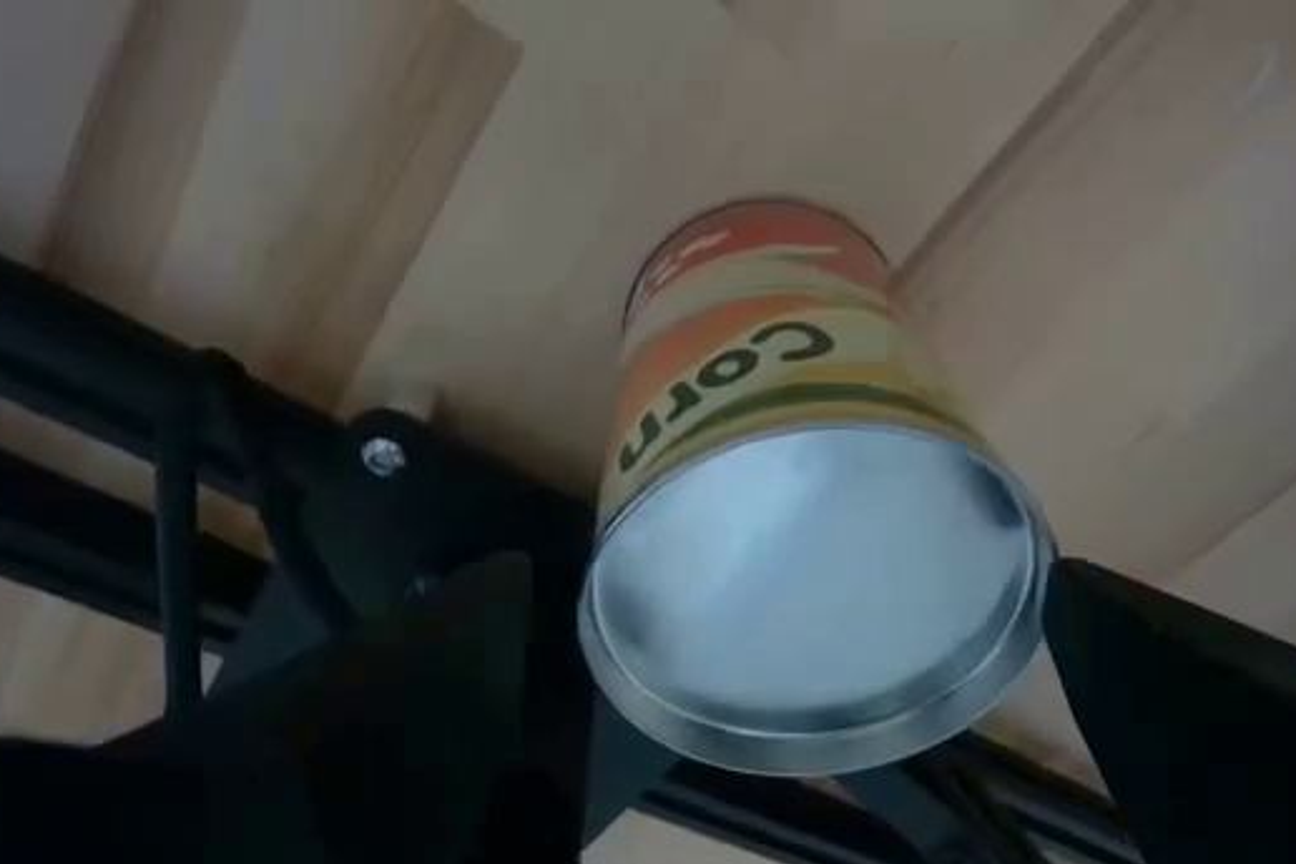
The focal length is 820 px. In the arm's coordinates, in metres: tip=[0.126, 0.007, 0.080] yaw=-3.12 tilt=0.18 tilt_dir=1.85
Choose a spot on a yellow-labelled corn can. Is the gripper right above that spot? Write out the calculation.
Yellow-labelled corn can: at (799, 543)
Where the gripper would land: (803, 583)
Offset right in the image ~ -0.001 m
Offset up in the image ~ 0.006 m
Image right, in the arm's axes = (cos(yaw), sin(yaw)) = (cos(-3.12), sin(-3.12)) = (-1.000, -0.022)
Image up, in the arm's axes = (-sin(yaw), cos(yaw)) = (0.022, -1.000)
Move = offset right * image right + offset up * image up = -0.001 * (-1.000, -0.022) + 0.006 * (0.022, -1.000) = (0.001, -0.006) m
Goal = tip + move = (0.126, 0.007) + (0.001, -0.006) = (0.127, 0.001) m
Distance to move = sqrt(0.001**2 + (-0.006)**2) = 0.006 m
Lined up (within 0.02 m)? 0.006 < 0.02, so yes
